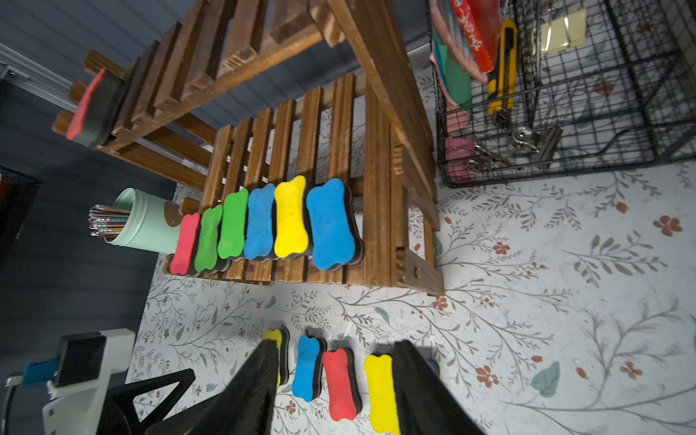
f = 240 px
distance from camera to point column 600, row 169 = 10.2 inches
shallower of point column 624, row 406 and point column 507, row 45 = Point column 624, row 406
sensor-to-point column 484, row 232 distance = 11.7 inches
